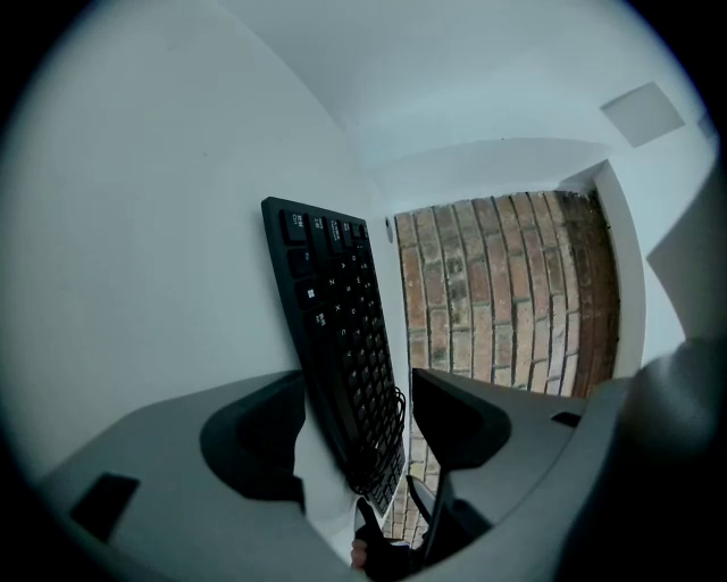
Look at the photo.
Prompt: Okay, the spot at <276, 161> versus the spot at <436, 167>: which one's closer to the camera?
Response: The spot at <276, 161>

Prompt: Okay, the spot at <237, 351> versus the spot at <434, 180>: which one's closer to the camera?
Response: The spot at <237, 351>

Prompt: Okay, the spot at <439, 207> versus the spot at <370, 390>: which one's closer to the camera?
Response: The spot at <370, 390>

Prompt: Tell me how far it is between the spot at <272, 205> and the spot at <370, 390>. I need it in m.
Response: 0.174 m

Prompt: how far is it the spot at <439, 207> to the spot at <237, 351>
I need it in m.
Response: 0.632 m

